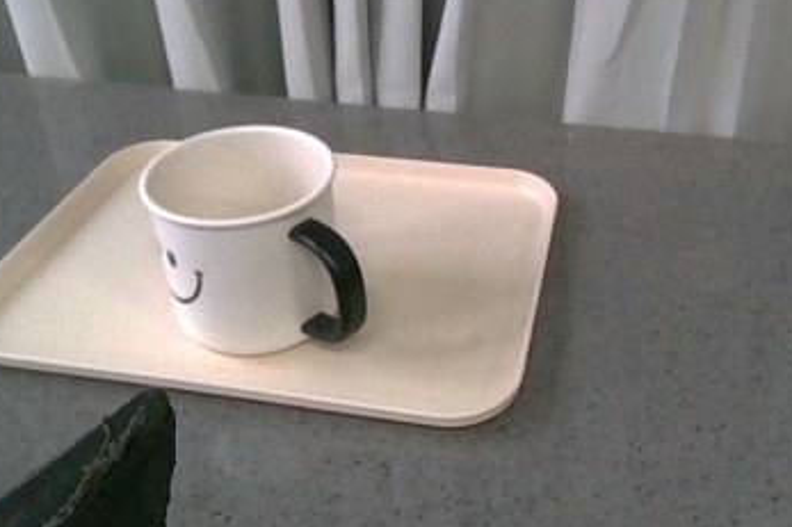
Side of the mug with respect to the end effector: left or right? Should be left.
In the approach direction, what's the distance between the fingertips and the mug in inches? Approximately 14.1 in.
